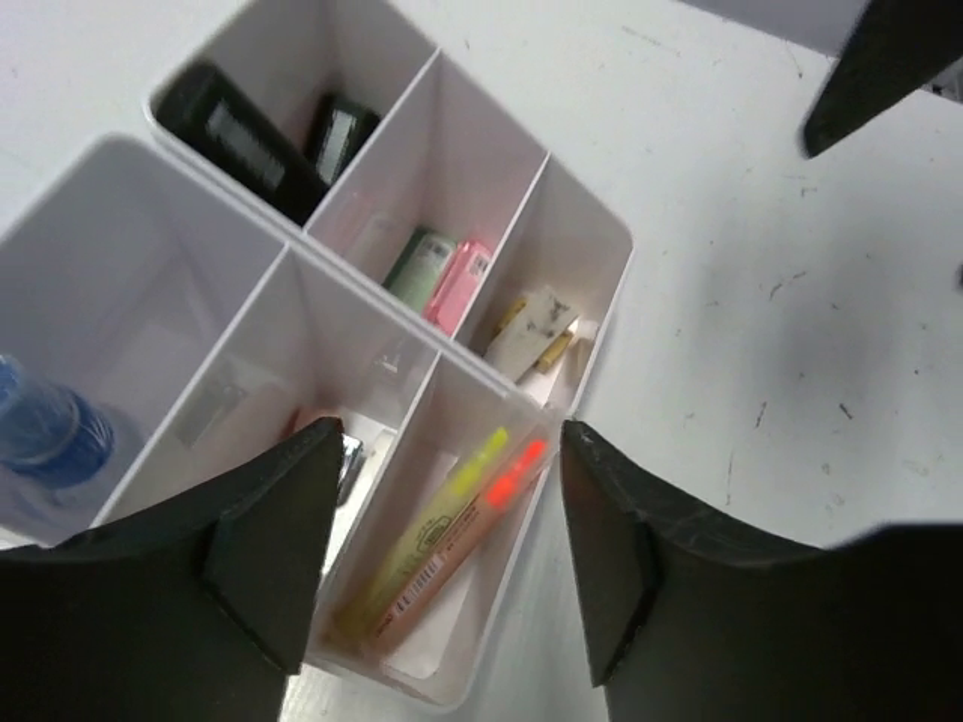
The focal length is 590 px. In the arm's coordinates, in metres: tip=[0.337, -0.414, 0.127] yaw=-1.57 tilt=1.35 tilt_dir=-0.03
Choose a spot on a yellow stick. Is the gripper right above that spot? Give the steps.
Yellow stick: pixel (393, 560)
Spot straight below the gripper: (427, 493)
Offset right in the picture ≈ -0.010 m
Offset up in the picture ≈ -0.020 m
Picture right, in the arm's axes = (cos(yaw), sin(yaw)) = (cos(-1.57), sin(-1.57)) = (0.001, -1.000)
Picture up, in the arm's axes = (-sin(yaw), cos(yaw)) = (1.000, 0.001)
Move = offset right × picture right + offset up × picture up = -0.010 × (0.001, -1.000) + (-0.020) × (1.000, 0.001) = (-0.020, 0.010) m
Goal = tip + move = (0.337, -0.414) + (-0.020, 0.010) = (0.317, -0.404) m
Length of the move = √((-0.020)² + 0.010²) = 0.022 m
Lined up (within 0.02 m)? 0.022 ≥ 0.02, so no
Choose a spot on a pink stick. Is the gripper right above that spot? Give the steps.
Pink stick: pixel (479, 519)
Spot straight below the gripper: (427, 493)
Offset right in the picture ≈ 0.018 m
Offset up in the picture ≈ -0.008 m
Picture right, in the arm's axes = (cos(yaw), sin(yaw)) = (cos(-1.57), sin(-1.57)) = (0.001, -1.000)
Picture up, in the arm's axes = (-sin(yaw), cos(yaw)) = (1.000, 0.001)
Move = offset right × picture right + offset up × picture up = 0.018 × (0.001, -1.000) + (-0.008) × (1.000, 0.001) = (-0.008, -0.018) m
Goal = tip + move = (0.337, -0.414) + (-0.008, -0.018) = (0.329, -0.432) m
Length of the move = √((-0.008)² + (-0.018)²) = 0.01970 m
Lined up (within 0.02 m)? 0.01970 < 0.02, so yes
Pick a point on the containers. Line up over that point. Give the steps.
Containers: pixel (596, 226)
Spot straight below the gripper: (427, 493)
Offset right in the picture ≈ 0.065 m
Offset up in the picture ≈ 0.113 m
Picture right, in the arm's axes = (cos(yaw), sin(yaw)) = (cos(-1.57), sin(-1.57)) = (0.001, -1.000)
Picture up, in the arm's axes = (-sin(yaw), cos(yaw)) = (1.000, 0.001)
Move = offset right × picture right + offset up × picture up = 0.065 × (0.001, -1.000) + 0.113 × (1.000, 0.001) = (0.113, -0.065) m
Goal = tip + move = (0.337, -0.414) + (0.113, -0.065) = (0.450, -0.479) m
Length of the move = √(0.113² + (-0.065)²) = 0.130 m
Already lined up (within 0.02 m)? 0.130 ≥ 0.02, so no
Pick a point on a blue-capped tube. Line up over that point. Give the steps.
Blue-capped tube: pixel (48, 436)
Spot straight below the gripper: (427, 493)
Offset right in the picture ≈ -0.092 m
Offset up in the picture ≈ -0.007 m (measured parallel to the ground, though from here the point appears above the landing spot)
Picture right, in the arm's axes = (cos(yaw), sin(yaw)) = (cos(-1.57), sin(-1.57)) = (0.001, -1.000)
Picture up, in the arm's axes = (-sin(yaw), cos(yaw)) = (1.000, 0.001)
Move = offset right × picture right + offset up × picture up = -0.092 × (0.001, -1.000) + (-0.007) × (1.000, 0.001) = (-0.007, 0.092) m
Goal = tip + move = (0.337, -0.414) + (-0.007, 0.092) = (0.330, -0.322) m
Length of the move = √((-0.007)² + 0.092²) = 0.092 m
Already lined up (within 0.02 m)? 0.092 ≥ 0.02, so no
